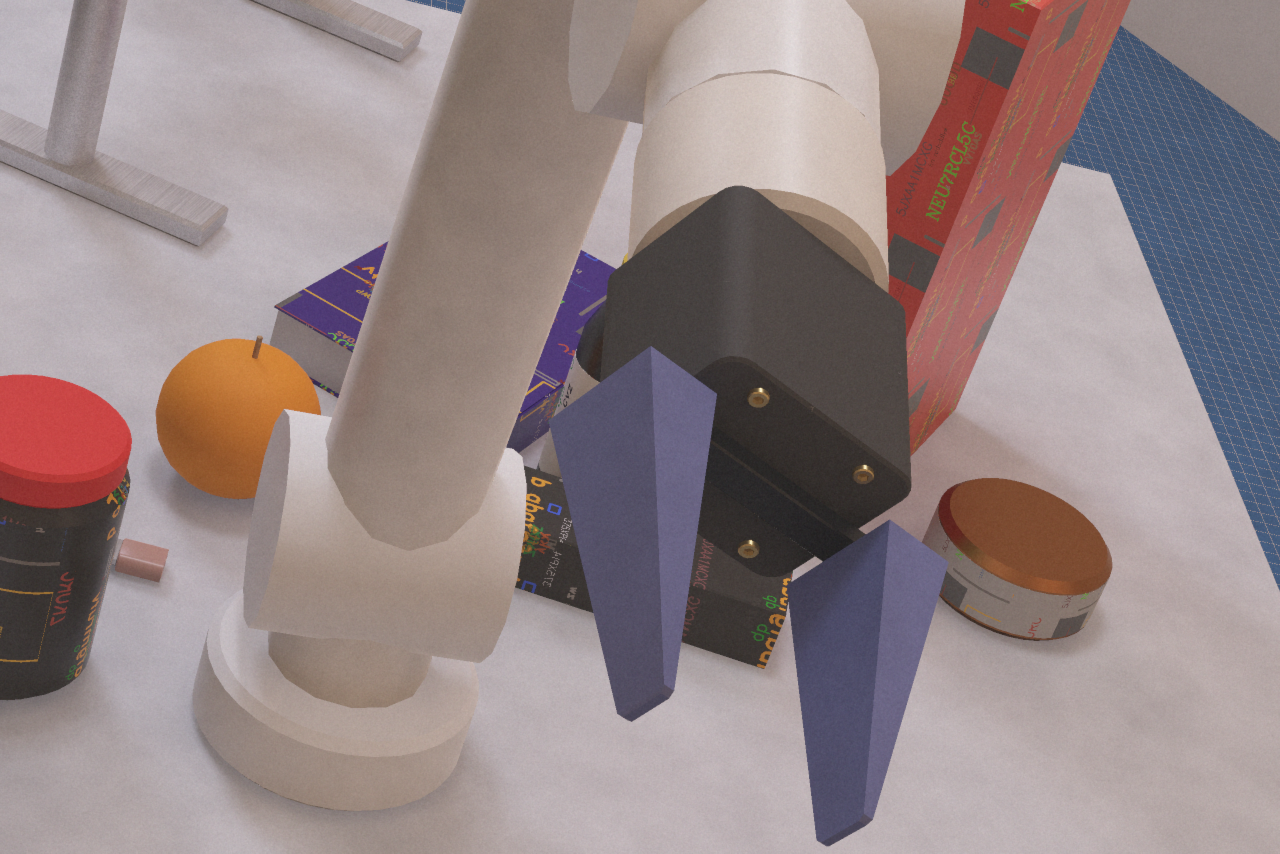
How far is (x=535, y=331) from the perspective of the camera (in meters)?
0.926

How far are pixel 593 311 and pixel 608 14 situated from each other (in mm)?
596

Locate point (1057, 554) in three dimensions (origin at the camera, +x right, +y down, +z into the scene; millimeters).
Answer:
(190, 58, 1256)

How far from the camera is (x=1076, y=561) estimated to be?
1.256 metres

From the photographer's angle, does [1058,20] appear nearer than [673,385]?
No

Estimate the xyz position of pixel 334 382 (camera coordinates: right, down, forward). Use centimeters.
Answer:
(-13.9, -2.0, 125.4)

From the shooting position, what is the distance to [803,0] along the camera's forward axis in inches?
27.89

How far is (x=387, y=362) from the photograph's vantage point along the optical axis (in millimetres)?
933

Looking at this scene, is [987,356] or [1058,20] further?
[987,356]

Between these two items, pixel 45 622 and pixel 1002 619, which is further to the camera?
pixel 1002 619

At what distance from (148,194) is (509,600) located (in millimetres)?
424

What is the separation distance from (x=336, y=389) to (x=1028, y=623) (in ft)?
1.087

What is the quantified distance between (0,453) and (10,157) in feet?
1.306

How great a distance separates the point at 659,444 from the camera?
0.582 metres

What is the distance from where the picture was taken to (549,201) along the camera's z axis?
0.880 metres

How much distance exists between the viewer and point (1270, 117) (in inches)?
162.43

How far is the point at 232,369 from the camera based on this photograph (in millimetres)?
1134
